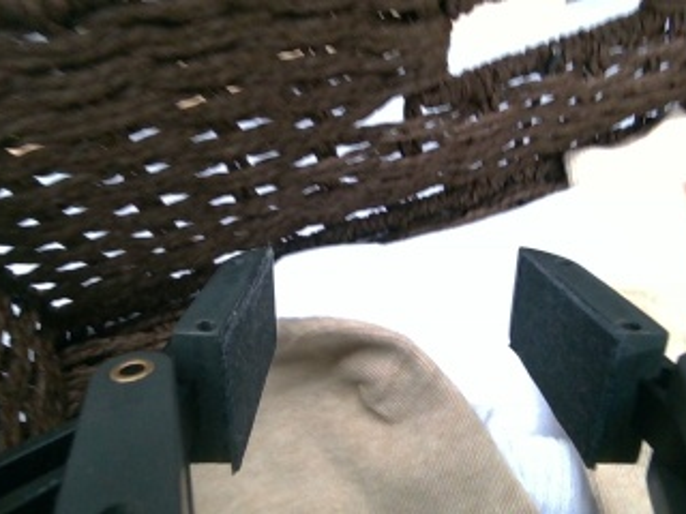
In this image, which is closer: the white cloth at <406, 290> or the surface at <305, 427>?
Looks like the surface at <305, 427>.
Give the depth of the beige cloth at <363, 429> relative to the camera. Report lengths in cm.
Estimated at 12.3 cm.
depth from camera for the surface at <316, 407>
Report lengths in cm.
Estimated at 12.6 cm.
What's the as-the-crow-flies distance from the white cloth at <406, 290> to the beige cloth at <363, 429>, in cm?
roughly 5.5 cm
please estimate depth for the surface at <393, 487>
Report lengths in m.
Approximately 0.117 m.
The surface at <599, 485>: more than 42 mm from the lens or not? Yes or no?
yes
